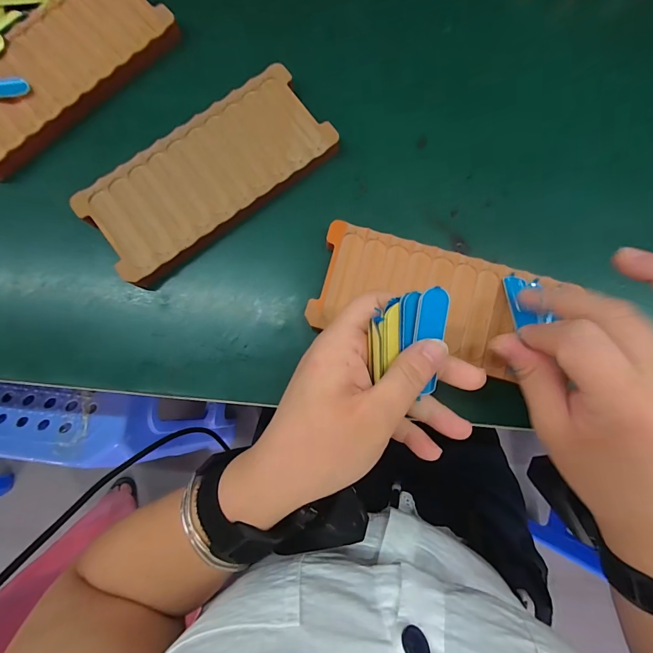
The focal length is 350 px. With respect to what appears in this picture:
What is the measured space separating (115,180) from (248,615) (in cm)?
27.5

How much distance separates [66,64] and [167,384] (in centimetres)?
23.8

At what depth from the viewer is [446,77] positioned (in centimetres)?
27.0

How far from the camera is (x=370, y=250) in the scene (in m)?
0.241

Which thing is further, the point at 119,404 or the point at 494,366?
the point at 119,404

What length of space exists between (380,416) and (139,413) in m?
0.478

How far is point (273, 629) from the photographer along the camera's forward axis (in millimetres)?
167

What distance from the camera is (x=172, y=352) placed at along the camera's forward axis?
9.74 inches

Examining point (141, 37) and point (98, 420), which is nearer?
point (141, 37)

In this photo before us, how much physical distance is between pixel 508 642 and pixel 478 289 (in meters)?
0.193

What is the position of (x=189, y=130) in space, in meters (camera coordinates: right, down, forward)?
(-0.097, -0.138, 0.251)

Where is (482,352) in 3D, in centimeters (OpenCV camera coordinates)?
(10.3, 1.7, 23.3)

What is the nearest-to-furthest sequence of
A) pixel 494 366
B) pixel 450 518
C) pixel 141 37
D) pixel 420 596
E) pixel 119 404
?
pixel 420 596 < pixel 494 366 < pixel 141 37 < pixel 450 518 < pixel 119 404

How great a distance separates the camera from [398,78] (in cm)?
25.9

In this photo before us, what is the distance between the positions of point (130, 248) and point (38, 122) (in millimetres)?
112

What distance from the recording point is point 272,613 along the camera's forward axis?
0.174 meters

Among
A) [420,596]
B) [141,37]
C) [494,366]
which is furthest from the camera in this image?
[141,37]

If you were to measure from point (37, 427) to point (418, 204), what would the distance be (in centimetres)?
56.7

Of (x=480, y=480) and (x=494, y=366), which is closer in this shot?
(x=494, y=366)

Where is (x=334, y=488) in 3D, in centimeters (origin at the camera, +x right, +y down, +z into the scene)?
(0.4, 8.1, 17.7)

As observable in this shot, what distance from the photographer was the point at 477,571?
0.874 feet

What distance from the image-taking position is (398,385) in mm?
175

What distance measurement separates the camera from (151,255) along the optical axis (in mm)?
237
